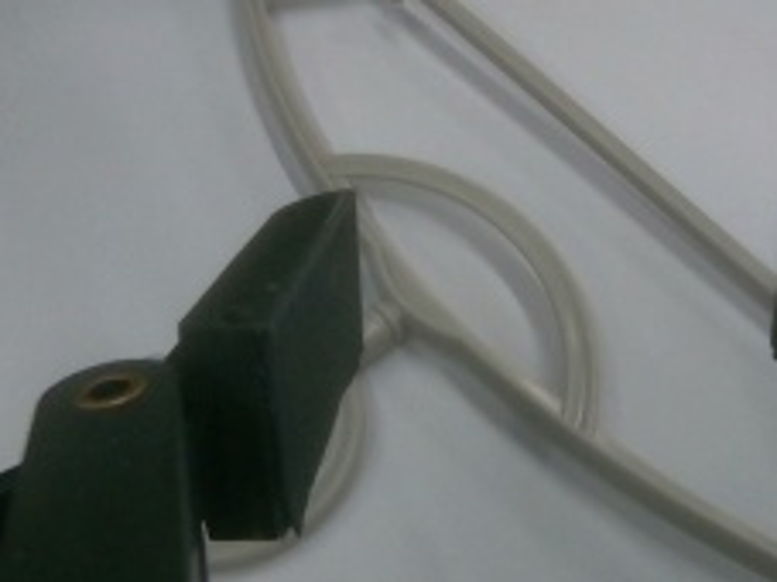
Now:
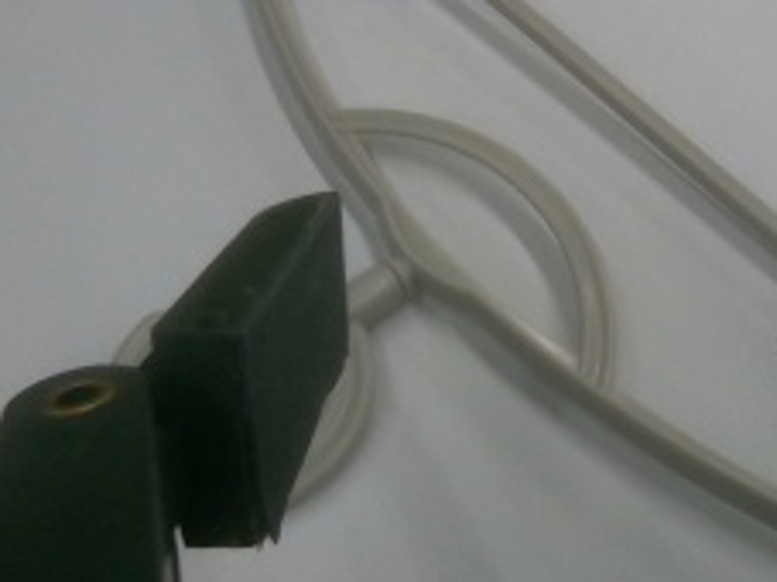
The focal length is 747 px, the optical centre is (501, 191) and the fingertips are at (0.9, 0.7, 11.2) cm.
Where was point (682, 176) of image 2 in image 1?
[663, 219]
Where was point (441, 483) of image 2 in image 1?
[429, 527]
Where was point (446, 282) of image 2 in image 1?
[436, 327]
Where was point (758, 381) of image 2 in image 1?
[738, 423]
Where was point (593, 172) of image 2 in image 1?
[578, 217]
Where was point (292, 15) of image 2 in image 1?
[285, 59]
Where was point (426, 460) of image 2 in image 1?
[414, 504]
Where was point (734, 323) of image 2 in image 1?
[715, 365]
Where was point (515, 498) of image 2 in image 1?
[501, 542]
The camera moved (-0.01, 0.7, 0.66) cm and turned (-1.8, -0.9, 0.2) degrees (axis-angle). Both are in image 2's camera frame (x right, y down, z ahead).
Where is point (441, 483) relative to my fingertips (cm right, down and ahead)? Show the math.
In image 1: (429, 527)
Lens distortion: small, but the point shifts too little to triangulate reliably
Depth by eye ≈ 18.2 cm
Right of the camera = (x - centre x) * depth / focal length = (441 - 501) * 18.2 / 747 = -1.5 cm
Down from the camera = (y - centre y) * depth / focal length = (483 - 191) * 18.2 / 747 = 7.1 cm
From the fingertips = (right, down, depth) - fingertips = (-1.5, 7.1, 18.2) - (0.9, 0.7, 11.2) = (-2.4, 6.4, 7.0) cm
Between the fingers? no
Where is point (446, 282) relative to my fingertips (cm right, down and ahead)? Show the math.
In image 1: (436, 327)
Lens distortion: small
Corrected for the turn = (436, 327) rotated by (1.8, 0.9, -0.2) degrees = (449, 303)
Shift in y = 303 - 282 = 21 px
Pixels from centre = 303 - 191 = 112 px
Depth = (focal length * move down - pixels from centre * move ahead) / shift = (747 * 0.7 - 112 * 0.66) / 21 = (522.9 - 73.92) / 21 = 448.98 / 21 = 21.4 cm
Right of the camera = (x - centre x) * depth / focal length = (446 - 501) * 21.4 / 747 = -1.6 cm
Down from the camera = (y - centre y) * depth / focal length = (282 - 191) * 21.4 / 747 = 2.6 cm
From the fingertips = (right, down, depth) - fingertips = (-1.6, 2.6, 21.4) - (0.9, 0.7, 11.2) = (-2.5, 1.9, 10.2) cm
Between the fingers? no
